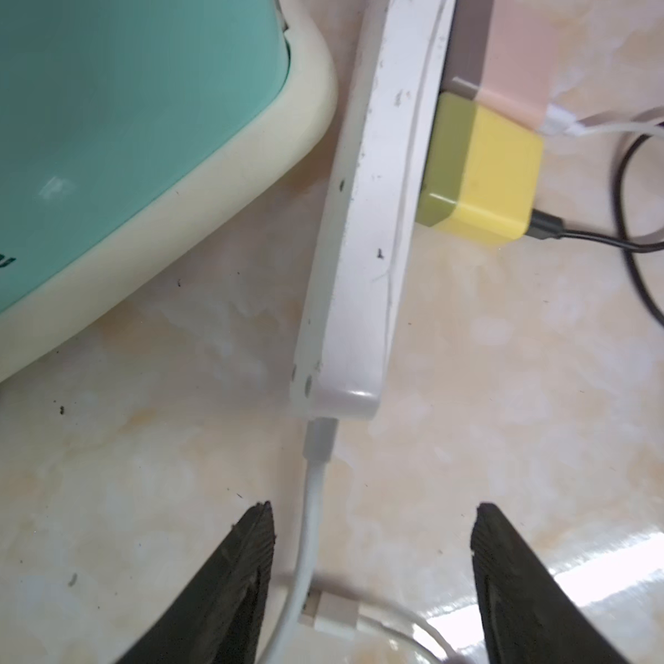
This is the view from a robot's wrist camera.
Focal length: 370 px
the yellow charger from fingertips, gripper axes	right: 1.7 inches, up: 3.0 inches and forward: 3.3 inches
